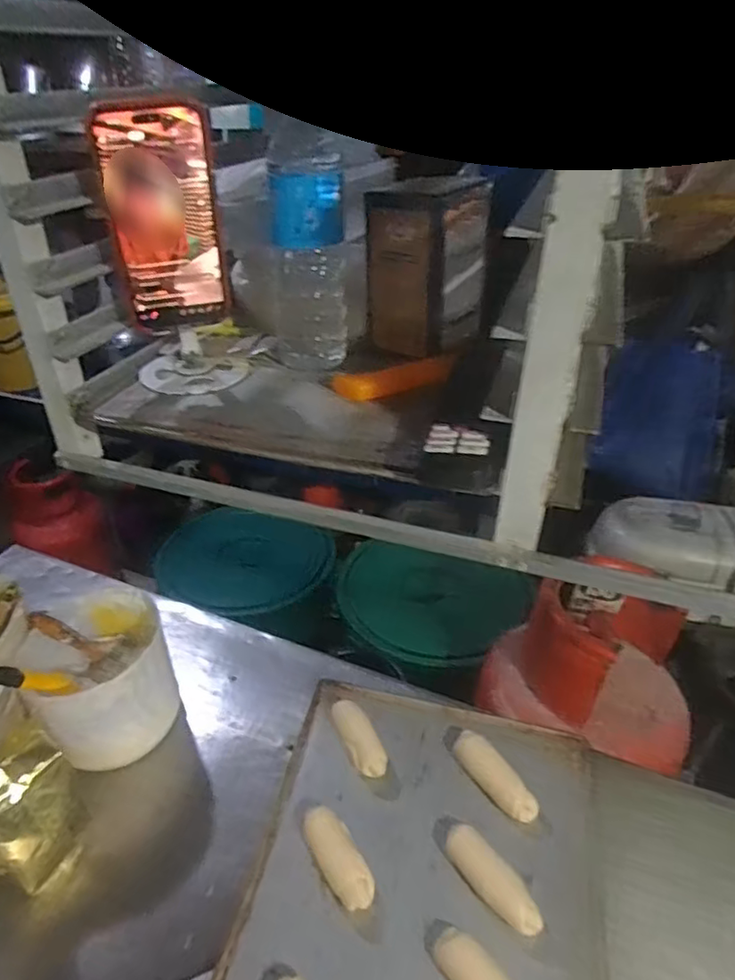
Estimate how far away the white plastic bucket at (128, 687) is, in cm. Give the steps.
Edge pixels: (71, 596), (117, 769)
Actual size across the view ≈ 21.7 cm
Size in pixels = √((117 − 71)² + (769 − 596)²) = 179 px
Focal length ≈ 600 px
Distance = focal length × actual size / size in pixels = 600 × 21.7 / 179 = 72.7 cm
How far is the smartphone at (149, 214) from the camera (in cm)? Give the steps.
Edge pixels: (142, 96), (173, 330)
Actual size across the view ≈ 18.0 cm
Size in pixels = √((173 − 142)² + (330 − 96)²) = 236 px
Distance = focal length × actual size / size in pixels = 600 × 18.0 / 236 = 45.8 cm
